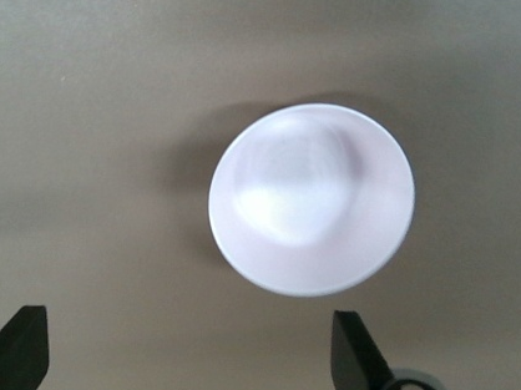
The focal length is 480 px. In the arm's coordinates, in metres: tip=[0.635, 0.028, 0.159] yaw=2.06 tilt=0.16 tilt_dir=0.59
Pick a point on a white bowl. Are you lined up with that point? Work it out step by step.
White bowl: pixel (312, 192)
Going straight down, the gripper lands at: (200, 190)
Offset right in the image ≈ 0.073 m
Offset up in the image ≈ -0.001 m
Image right, in the arm's axes = (cos(yaw), sin(yaw)) = (cos(2.06), sin(2.06)) = (-0.470, 0.883)
Image up, in the arm's axes = (-sin(yaw), cos(yaw)) = (-0.883, -0.470)
Move = offset right × image right + offset up × image up = 0.073 × (-0.470, 0.883) + (-0.001) × (-0.883, -0.470) = (-0.033, 0.065) m
New position = tip + move = (0.635, 0.028) + (-0.033, 0.065) = (0.602, 0.093) m
Distance to move = √((-0.033)² + 0.065²) = 0.073 m
Lined up (within 0.02 m)? 0.073 ≥ 0.02, so no
